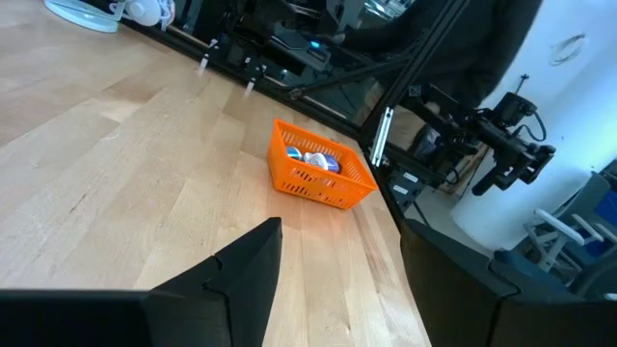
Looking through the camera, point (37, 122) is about 0.301 meters away.
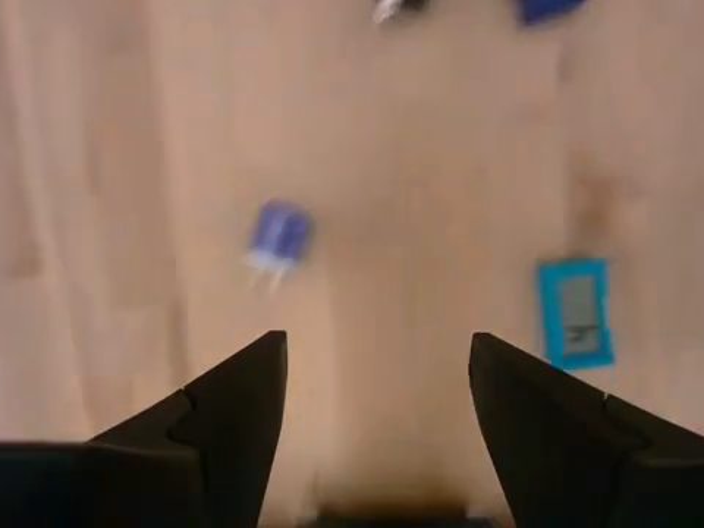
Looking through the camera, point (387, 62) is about 0.281 meters away.
